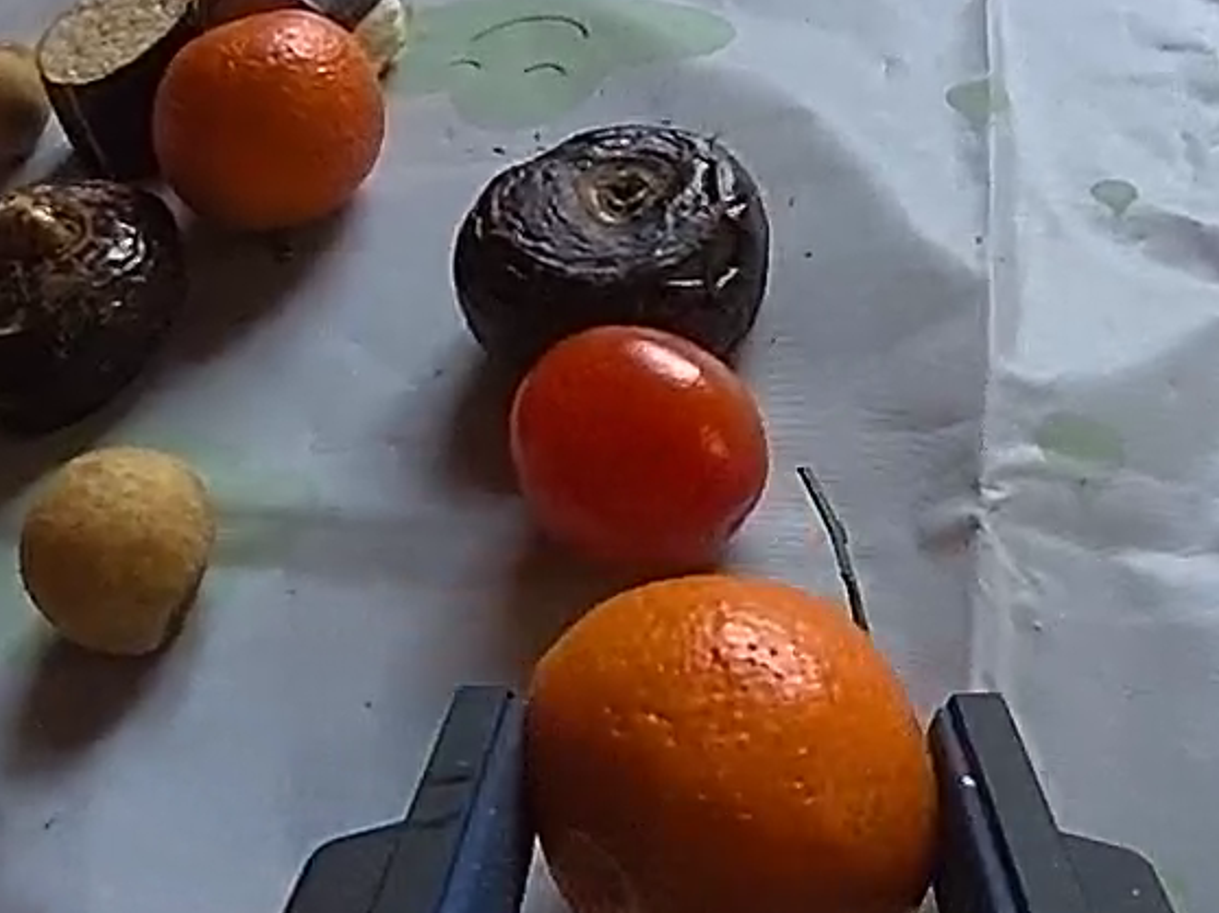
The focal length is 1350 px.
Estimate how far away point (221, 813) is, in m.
0.14
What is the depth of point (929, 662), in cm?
15.0
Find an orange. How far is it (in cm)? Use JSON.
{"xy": [728, 756], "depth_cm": 10.5}
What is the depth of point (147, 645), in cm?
15.9
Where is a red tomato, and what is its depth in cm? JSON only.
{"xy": [643, 451], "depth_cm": 15.2}
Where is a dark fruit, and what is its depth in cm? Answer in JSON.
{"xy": [643, 223], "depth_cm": 17.8}
